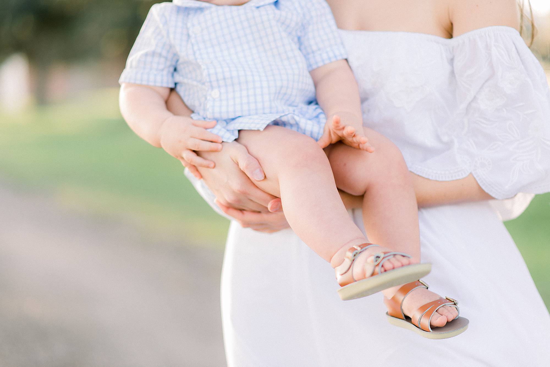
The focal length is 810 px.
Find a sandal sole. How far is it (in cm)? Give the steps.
Location: (384, 281)
Edges: (338, 294), (431, 266)
Size in the image = sqrt((431 - 338)^2 + (294 - 266)^2) = 97 px
True size ≈ 12.2 cm
Depth = focal length * true size / size in the image = 810 * 12.2 / 97 = 101.9 cm
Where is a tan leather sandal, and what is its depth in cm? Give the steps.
Location: (375, 273)
Edges: (336, 277), (431, 266)
Size in the image = sqrt((431 - 336)^2 + (277 - 266)^2) = 96 px
True size ≈ 12.1 cm
Depth = focal length * true size / size in the image = 810 * 12.1 / 96 = 102.1 cm
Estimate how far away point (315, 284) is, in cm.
131.0
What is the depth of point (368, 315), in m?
1.266
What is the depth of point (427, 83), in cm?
130.3
